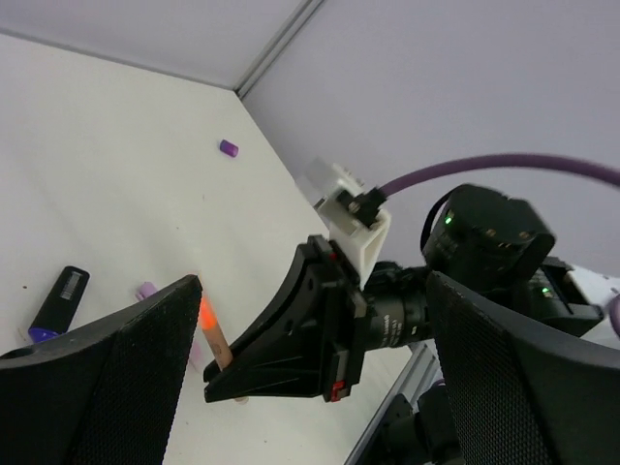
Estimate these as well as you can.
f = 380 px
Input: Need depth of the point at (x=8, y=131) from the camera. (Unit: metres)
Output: 0.415 metres
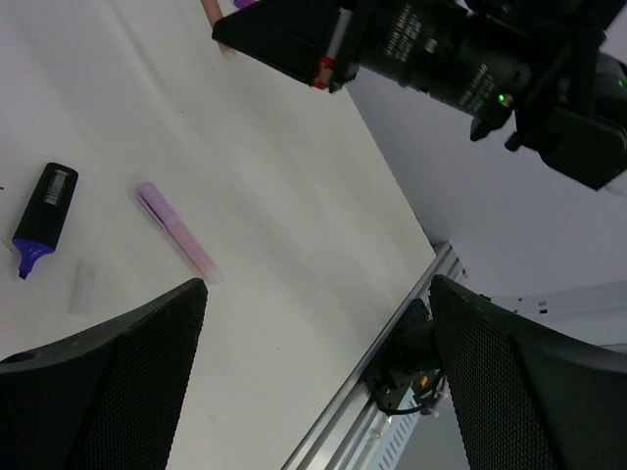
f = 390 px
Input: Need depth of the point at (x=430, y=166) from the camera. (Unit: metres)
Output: 0.749 metres
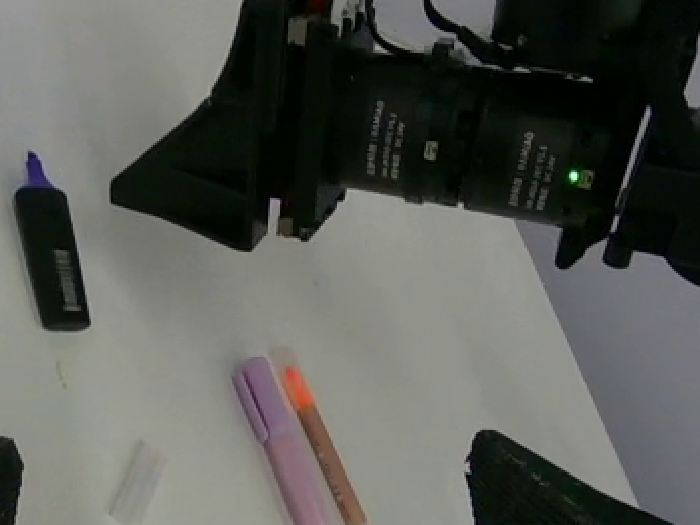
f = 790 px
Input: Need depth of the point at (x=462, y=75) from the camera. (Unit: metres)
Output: 0.310 metres
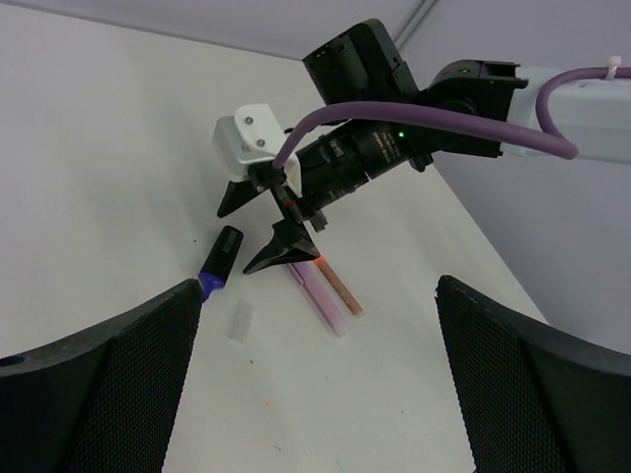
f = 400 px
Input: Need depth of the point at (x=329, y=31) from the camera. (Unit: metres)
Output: 0.783 metres
